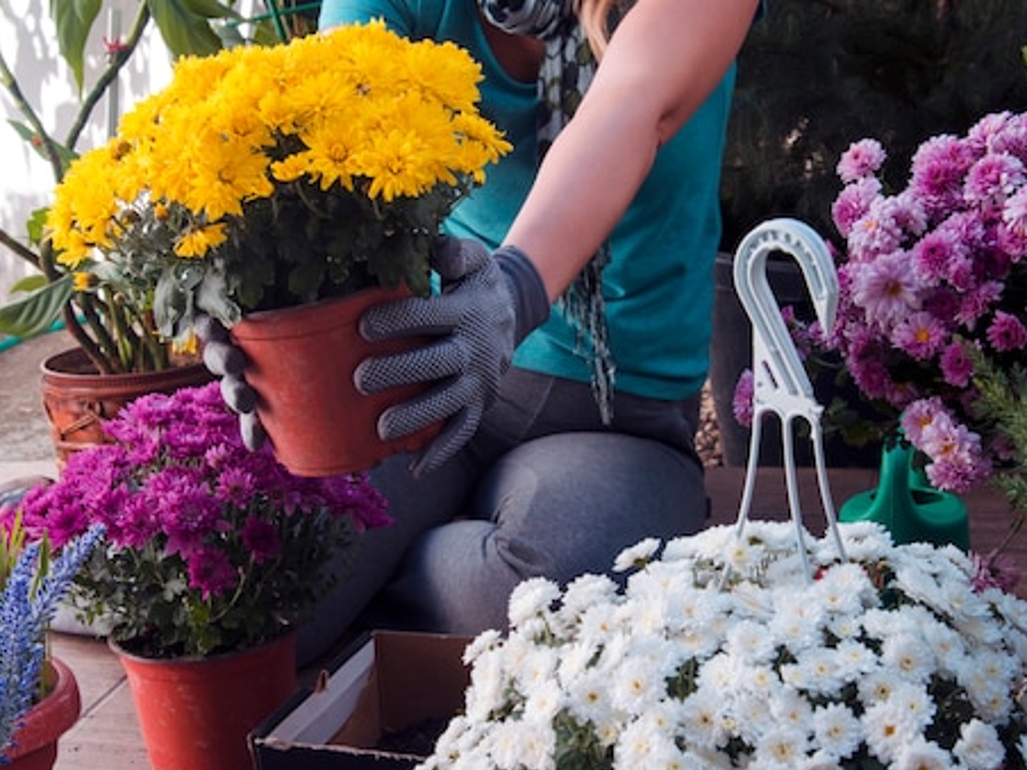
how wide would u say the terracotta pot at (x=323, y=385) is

0.12 m

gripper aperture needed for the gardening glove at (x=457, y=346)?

0.10 m

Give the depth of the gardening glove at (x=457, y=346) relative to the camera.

1.52 m

